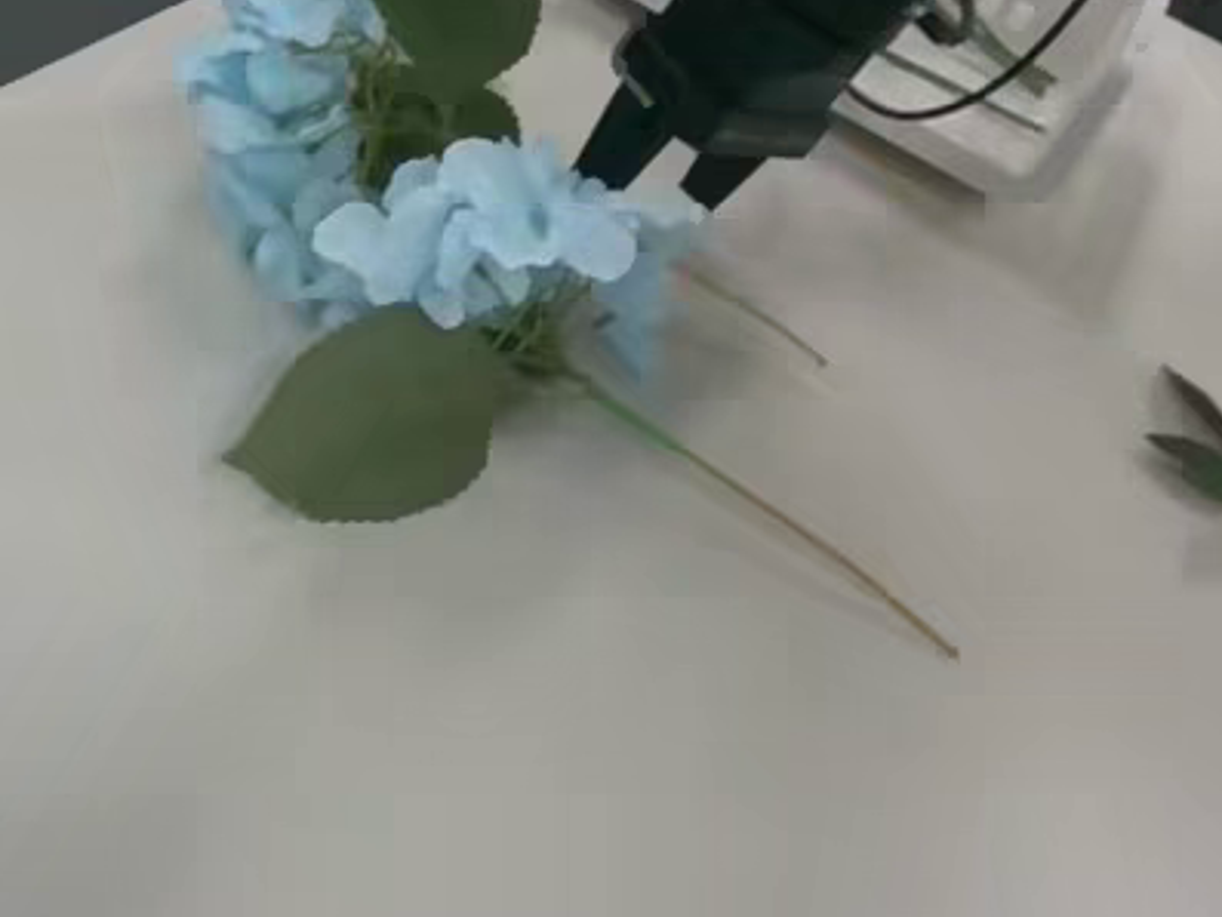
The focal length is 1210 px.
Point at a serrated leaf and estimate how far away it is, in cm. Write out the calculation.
Location: (383, 416)
Edge pixels: (314, 518), (448, 330)
Size in pixels = √((448 − 314)² + (518 − 330)²) = 231 px
Physical size ≈ 8.3 cm
Distance from the camera = focal length × physical size ÷ size in pixels = 1210 × 8.3 ÷ 231 = 43.5 cm
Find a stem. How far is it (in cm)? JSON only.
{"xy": [629, 416], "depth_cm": 51.7}
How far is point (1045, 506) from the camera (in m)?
0.57
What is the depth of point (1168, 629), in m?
0.54
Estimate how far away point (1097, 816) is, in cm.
45.7
